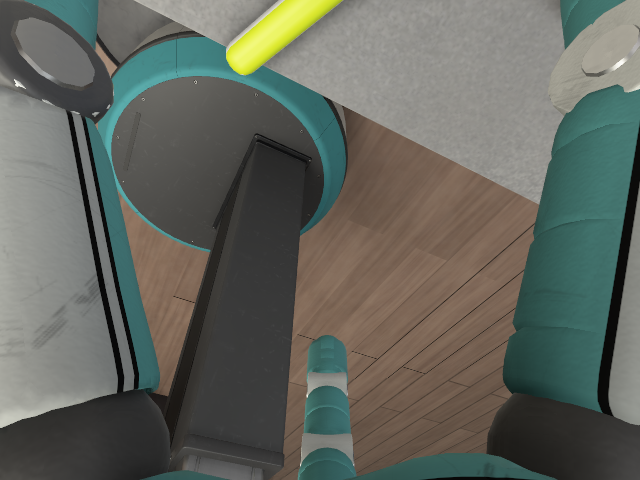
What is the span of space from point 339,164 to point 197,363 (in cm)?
60.9

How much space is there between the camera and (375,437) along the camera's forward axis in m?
2.668

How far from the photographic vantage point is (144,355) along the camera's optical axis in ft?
0.158

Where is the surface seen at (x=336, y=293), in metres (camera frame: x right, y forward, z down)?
(0.066, 1.716, 0.214)

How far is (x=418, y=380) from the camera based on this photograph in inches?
85.65

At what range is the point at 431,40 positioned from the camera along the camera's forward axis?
1.123ft

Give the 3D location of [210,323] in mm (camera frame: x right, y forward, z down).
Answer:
(-158, 618, 120)

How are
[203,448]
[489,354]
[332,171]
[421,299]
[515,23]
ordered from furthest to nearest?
[489,354]
[421,299]
[332,171]
[203,448]
[515,23]

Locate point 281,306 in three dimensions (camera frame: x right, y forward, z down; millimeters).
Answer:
(-60, 665, 103)

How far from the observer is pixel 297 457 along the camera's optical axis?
292.1 cm

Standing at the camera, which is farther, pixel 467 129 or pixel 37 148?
pixel 467 129

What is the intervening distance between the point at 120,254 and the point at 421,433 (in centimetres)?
289.1

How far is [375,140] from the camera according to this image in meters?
1.239

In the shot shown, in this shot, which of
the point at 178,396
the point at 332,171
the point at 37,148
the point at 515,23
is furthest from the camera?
the point at 332,171

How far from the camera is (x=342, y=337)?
192.7 centimetres

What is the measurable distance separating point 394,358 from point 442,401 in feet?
1.723

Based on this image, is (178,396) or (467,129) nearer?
(467,129)

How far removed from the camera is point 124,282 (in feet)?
0.165

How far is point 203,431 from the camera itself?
0.491 meters

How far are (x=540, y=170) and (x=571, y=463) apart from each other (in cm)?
44.2

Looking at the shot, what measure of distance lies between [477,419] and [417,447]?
0.507 metres

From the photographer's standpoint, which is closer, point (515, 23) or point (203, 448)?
point (515, 23)

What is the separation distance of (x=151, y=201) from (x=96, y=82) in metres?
1.091
